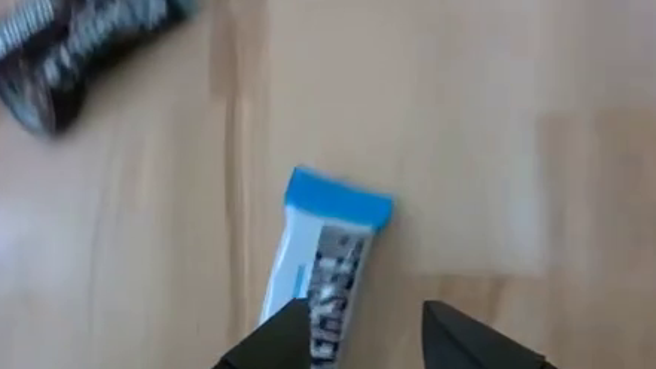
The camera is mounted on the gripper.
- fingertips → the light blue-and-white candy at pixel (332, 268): 4.1 centimeters
